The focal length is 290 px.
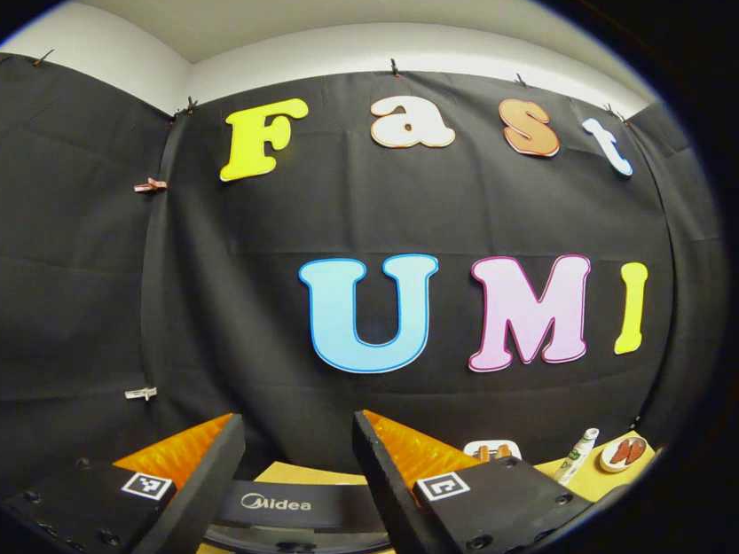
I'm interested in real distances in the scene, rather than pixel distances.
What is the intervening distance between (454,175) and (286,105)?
1.850 feet

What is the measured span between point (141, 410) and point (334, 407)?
590 millimetres

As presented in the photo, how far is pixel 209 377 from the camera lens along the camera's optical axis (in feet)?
2.146

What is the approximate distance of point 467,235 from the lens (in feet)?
2.160

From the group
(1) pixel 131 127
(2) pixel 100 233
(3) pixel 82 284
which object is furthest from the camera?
(1) pixel 131 127

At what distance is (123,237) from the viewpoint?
580 mm

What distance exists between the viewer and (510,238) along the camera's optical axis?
2.116 ft

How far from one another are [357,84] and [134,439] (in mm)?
1438

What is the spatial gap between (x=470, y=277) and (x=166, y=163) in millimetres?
1031

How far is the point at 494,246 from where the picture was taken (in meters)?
0.649

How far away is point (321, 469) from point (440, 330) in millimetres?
542

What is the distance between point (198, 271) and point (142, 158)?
518 millimetres

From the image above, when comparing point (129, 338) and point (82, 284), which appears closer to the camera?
point (82, 284)

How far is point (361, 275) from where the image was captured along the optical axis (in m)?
0.665

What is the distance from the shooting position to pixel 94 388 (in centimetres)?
41.3

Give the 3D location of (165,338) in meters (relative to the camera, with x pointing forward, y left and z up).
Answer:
(0.660, 0.592, -0.209)

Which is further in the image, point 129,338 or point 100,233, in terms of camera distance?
point 129,338

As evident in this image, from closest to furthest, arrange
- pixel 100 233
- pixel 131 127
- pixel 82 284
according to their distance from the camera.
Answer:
pixel 82 284 → pixel 100 233 → pixel 131 127

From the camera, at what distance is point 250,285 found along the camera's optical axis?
2.233 feet

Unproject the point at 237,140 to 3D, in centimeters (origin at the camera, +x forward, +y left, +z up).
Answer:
(71.8, 38.2, 49.4)

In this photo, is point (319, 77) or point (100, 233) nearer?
point (100, 233)

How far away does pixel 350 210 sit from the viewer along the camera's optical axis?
67.8 centimetres

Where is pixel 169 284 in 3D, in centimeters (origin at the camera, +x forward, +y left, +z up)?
(68.6, 58.7, -2.1)
